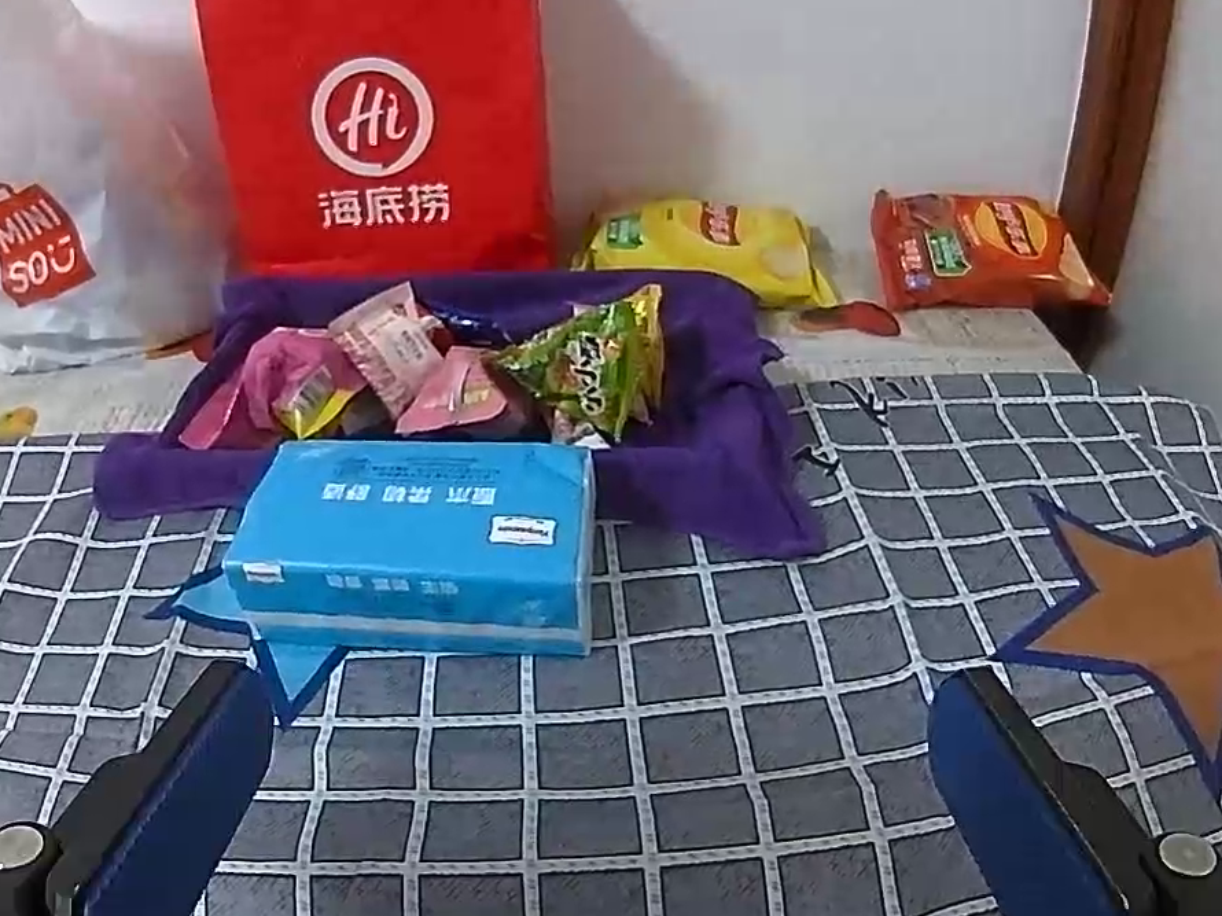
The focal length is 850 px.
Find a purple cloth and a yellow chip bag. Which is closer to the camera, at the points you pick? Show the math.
Purple cloth: pixel (710, 466), depth ≈ 41.1 cm
Yellow chip bag: pixel (710, 239), depth ≈ 61.2 cm
Compare the depths: 41.1 < 61.2
Answer: purple cloth
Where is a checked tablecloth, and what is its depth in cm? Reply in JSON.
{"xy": [724, 878], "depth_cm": 27.1}
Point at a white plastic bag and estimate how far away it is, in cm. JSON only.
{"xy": [37, 191], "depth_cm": 48.1}
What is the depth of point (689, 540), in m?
0.419
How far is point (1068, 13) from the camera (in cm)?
56.8
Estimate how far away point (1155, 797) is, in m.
0.274
